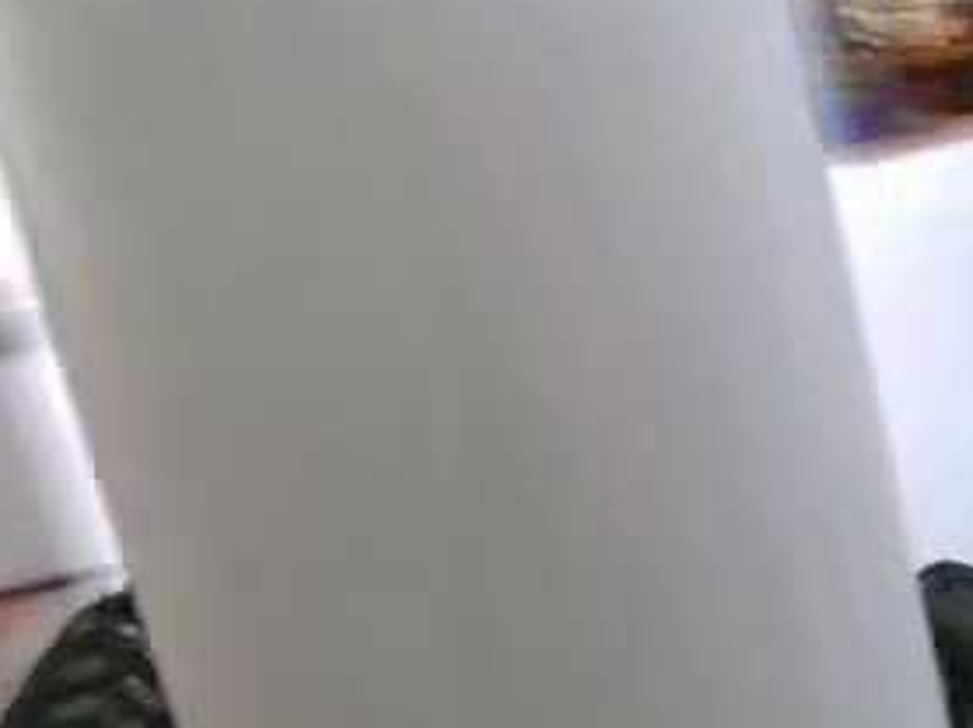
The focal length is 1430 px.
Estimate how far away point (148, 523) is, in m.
0.062
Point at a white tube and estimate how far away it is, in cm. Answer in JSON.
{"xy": [502, 575], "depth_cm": 5.6}
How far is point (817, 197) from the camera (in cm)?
6.0
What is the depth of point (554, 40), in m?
0.055
